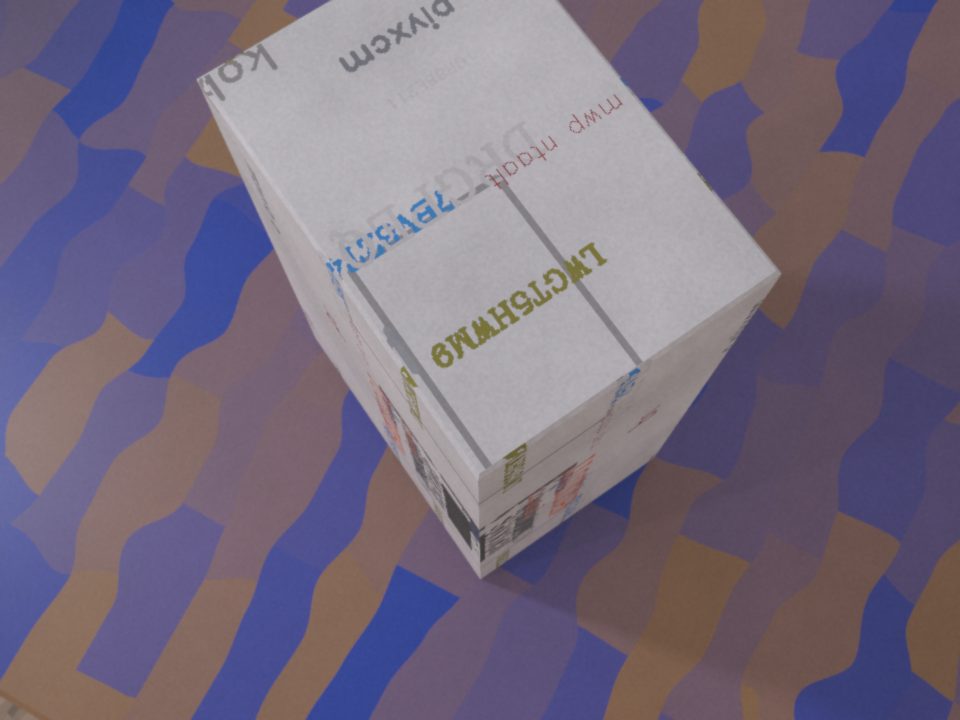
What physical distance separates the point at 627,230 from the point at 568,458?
0.05 m

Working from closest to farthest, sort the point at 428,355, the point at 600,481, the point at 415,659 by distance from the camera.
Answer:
the point at 428,355, the point at 600,481, the point at 415,659

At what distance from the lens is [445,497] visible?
0.887 ft

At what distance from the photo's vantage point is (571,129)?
8.08 inches

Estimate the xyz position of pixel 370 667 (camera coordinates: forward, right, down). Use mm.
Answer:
(330, -31, 88)

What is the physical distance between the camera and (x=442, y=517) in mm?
324

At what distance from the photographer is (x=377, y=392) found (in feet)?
0.87

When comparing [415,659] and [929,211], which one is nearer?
[415,659]

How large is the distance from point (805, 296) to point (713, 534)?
8.2cm

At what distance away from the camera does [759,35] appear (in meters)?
0.39

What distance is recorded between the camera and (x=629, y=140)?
0.671 ft

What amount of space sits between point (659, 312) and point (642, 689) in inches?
6.64

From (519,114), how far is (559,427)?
0.06 meters

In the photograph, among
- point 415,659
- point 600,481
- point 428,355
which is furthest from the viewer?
point 415,659

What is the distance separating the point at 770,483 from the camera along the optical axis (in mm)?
345

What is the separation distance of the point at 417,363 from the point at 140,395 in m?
0.19

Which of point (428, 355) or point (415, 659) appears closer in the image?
point (428, 355)

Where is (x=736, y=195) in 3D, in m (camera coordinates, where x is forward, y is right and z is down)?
(0.372, 0.083, -0.053)

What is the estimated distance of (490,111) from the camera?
0.677 feet

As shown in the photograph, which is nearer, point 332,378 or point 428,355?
point 428,355

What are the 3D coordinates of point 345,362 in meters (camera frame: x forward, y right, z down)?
(0.302, -0.035, 0.001)

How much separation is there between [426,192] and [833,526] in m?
0.20

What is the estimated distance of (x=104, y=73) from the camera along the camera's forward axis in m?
0.39
